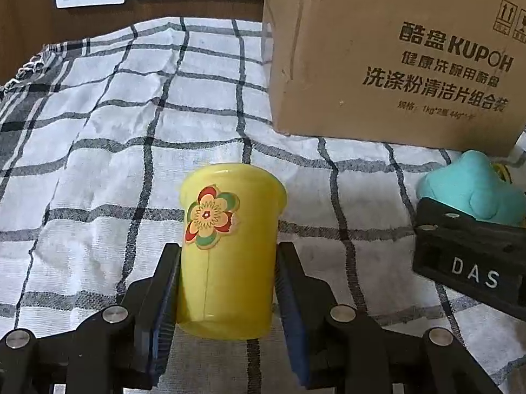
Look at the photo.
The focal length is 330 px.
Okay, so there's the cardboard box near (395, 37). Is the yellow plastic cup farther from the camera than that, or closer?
closer
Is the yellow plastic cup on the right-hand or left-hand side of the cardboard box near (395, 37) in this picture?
left
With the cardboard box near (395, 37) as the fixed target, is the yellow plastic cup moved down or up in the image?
up
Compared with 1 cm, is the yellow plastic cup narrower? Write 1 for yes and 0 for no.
0
